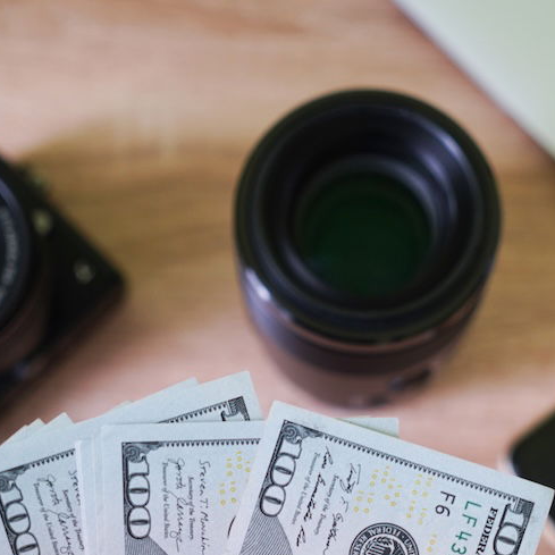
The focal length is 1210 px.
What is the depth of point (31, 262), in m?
0.38
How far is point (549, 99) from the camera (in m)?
0.42
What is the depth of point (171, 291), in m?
0.43
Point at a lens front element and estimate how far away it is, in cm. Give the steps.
Pixel: (362, 234)
Edges: (299, 210), (425, 259)
Size in pixels = sqrt((425 - 299)^2 + (259 - 210)^2) = 135 px
True size ≈ 4.4 cm
Distance = focal length * true size / size in pixels = 1210 * 4.4 / 135 = 39.4 cm
